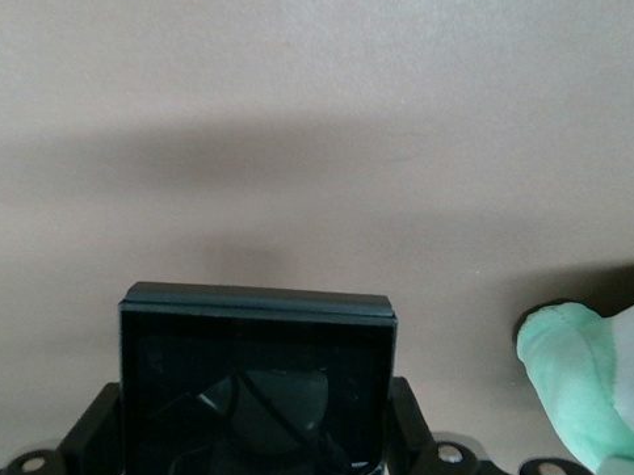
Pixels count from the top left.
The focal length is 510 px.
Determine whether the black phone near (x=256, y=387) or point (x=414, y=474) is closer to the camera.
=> point (x=414, y=474)
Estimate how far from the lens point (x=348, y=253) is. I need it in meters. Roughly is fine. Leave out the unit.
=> 0.24
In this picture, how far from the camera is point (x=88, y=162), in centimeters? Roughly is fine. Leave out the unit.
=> 22
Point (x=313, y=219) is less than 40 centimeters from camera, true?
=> Yep.
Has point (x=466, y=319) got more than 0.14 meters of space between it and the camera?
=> Yep.
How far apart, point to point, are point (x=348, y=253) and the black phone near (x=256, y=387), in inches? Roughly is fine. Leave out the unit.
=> 4
